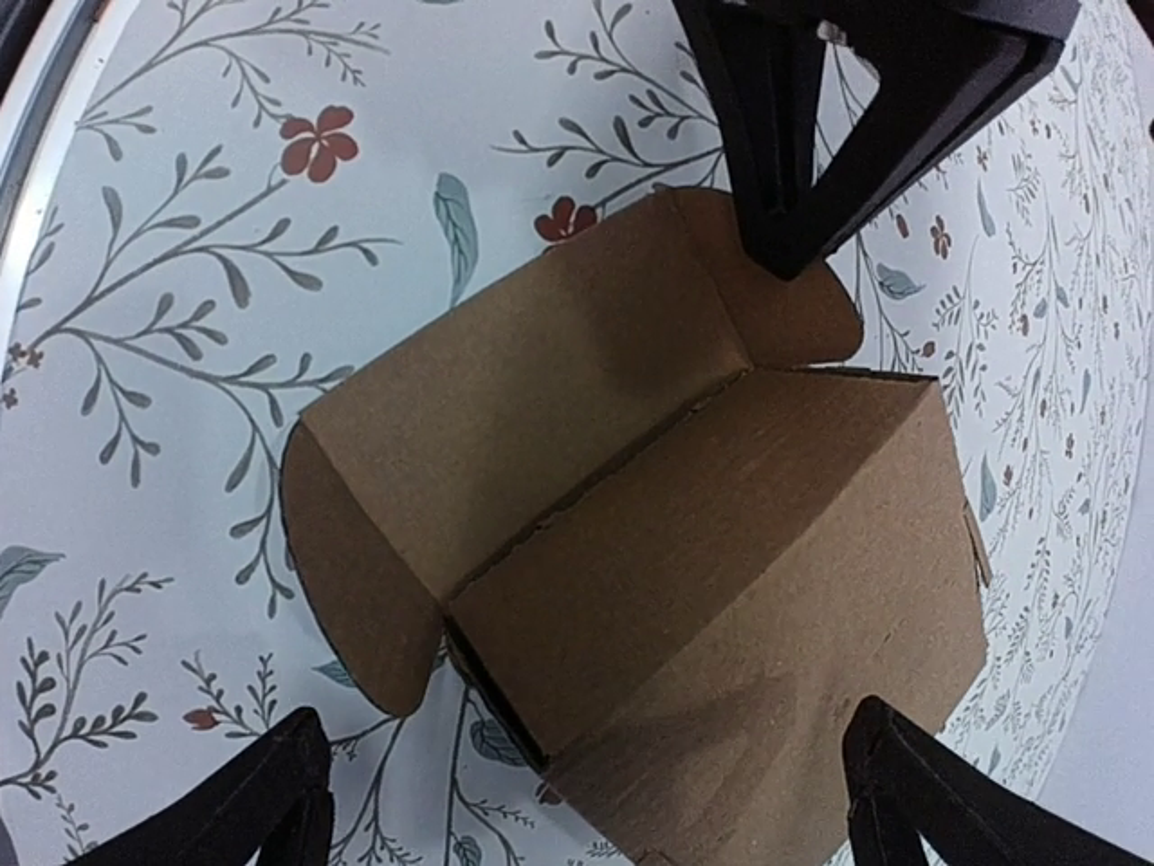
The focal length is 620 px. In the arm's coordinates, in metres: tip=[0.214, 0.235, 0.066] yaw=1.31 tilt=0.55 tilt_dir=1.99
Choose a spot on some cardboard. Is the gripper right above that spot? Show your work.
Cardboard: at (682, 542)
Spot straight below the gripper: (587, 746)
Error right in the image ≈ 0.028 m
Error up in the image ≈ 0.028 m
Image right, in the arm's axes = (cos(yaw), sin(yaw)) = (cos(1.31), sin(1.31)) = (0.258, 0.966)
Image up, in the arm's axes = (-sin(yaw), cos(yaw)) = (-0.966, 0.258)
Move = error right × image right + error up × image up = 0.028 × (0.258, 0.966) + 0.028 × (-0.966, 0.258) = (-0.020, 0.034) m
Goal = tip + move = (0.214, 0.235) + (-0.020, 0.034) = (0.194, 0.269) m
Length of the move = √((-0.020)² + 0.034²) = 0.039 m
Lined up (within 0.02 m)? 0.039 ≥ 0.02, so no
